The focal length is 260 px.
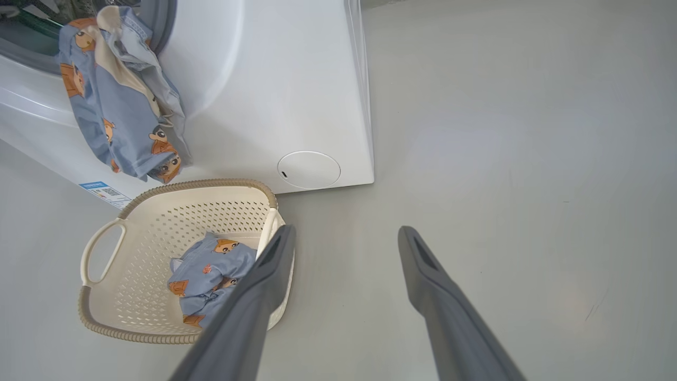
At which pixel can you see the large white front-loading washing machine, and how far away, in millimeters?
(275, 79), 299 millimeters

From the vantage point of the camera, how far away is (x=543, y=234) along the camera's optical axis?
378 millimetres

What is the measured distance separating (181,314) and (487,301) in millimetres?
484

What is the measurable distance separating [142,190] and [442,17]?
85.5cm

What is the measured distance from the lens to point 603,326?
0.993ft

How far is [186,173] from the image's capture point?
1.483 ft

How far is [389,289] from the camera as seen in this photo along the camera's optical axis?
15.21 inches

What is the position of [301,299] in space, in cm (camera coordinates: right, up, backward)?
(-5.8, -18.0, -40.9)

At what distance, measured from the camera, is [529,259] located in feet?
1.199

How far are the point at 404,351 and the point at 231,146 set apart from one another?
37.8 centimetres

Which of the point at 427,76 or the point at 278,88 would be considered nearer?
the point at 278,88

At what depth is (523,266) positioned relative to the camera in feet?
1.185

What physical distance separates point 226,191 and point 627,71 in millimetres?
803

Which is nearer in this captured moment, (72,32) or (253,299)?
(253,299)

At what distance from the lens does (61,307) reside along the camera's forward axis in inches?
19.55

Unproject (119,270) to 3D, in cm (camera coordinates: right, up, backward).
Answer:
(-34.4, -13.4, -39.5)

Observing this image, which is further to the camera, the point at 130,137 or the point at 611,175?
the point at 611,175

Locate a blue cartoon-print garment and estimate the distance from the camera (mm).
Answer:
(122, 105), 267 mm

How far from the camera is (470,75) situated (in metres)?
0.584
